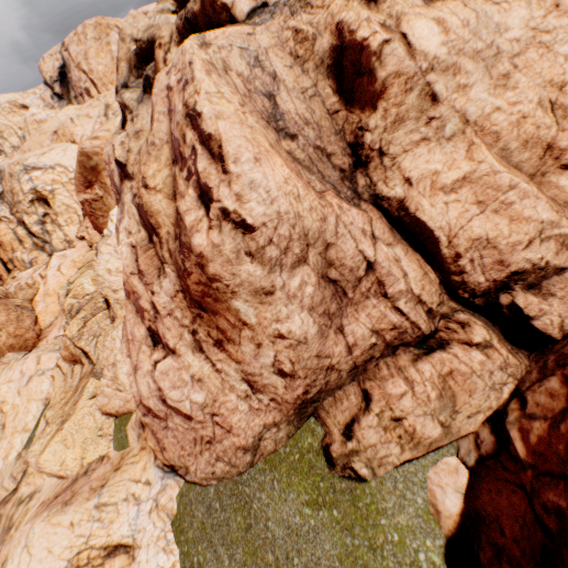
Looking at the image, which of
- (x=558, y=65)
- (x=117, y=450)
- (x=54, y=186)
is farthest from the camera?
(x=54, y=186)

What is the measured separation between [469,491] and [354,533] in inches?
68.0

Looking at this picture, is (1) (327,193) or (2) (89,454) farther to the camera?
(2) (89,454)

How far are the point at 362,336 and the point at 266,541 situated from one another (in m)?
3.68

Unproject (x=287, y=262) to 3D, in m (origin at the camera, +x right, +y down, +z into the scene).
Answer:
(0.05, -0.30, 4.66)

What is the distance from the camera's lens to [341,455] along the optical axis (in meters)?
5.38

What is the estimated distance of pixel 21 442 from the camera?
1363 centimetres

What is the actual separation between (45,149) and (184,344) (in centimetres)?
5011

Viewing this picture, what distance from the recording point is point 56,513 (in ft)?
26.0

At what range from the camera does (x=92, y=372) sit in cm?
1044

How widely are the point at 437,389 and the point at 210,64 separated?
552 centimetres

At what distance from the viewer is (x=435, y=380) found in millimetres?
4972

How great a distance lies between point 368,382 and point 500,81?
461 centimetres

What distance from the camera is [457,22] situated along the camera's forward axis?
14.3ft

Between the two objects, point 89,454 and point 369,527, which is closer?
point 369,527

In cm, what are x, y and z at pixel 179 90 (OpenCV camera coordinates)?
(-158, -294, 533)

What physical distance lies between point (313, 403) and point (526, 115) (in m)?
5.17

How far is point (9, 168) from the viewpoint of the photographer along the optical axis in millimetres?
42403

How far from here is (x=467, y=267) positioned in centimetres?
490

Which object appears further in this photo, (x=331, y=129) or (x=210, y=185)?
(x=331, y=129)

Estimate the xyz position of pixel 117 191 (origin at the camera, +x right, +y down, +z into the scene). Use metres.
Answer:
(-4.20, -2.34, 9.02)

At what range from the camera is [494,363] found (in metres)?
4.86

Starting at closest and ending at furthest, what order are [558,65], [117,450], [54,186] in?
1. [558,65]
2. [117,450]
3. [54,186]
